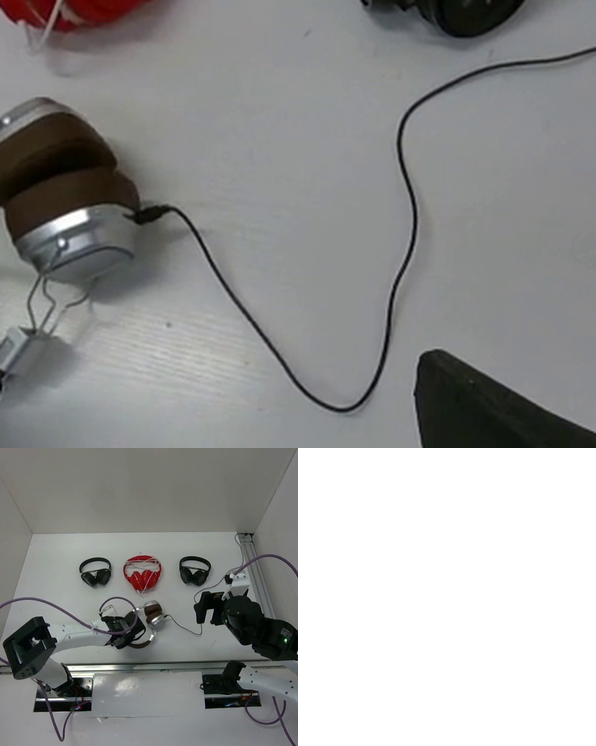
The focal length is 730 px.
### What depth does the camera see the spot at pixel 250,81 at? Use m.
0.480

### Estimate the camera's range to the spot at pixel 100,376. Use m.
0.428

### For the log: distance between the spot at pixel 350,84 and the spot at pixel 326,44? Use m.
0.034

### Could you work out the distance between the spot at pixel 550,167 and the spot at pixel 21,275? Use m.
0.330

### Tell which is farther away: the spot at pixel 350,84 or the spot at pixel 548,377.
spot at pixel 350,84

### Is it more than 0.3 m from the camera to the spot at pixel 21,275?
Yes

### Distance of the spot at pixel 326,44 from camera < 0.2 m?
No

